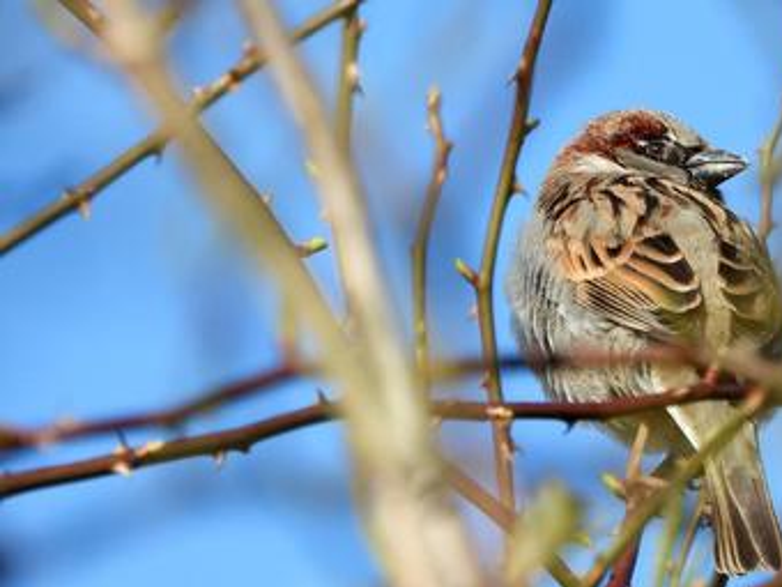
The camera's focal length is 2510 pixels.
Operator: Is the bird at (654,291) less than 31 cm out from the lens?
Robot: no
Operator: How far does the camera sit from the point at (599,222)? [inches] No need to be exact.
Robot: 26 in
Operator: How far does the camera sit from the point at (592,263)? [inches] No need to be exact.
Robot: 25 in
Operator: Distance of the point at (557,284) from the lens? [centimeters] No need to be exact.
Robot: 64 cm
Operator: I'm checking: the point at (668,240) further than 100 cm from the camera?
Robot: no
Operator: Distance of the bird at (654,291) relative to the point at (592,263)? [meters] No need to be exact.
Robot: 0.03 m
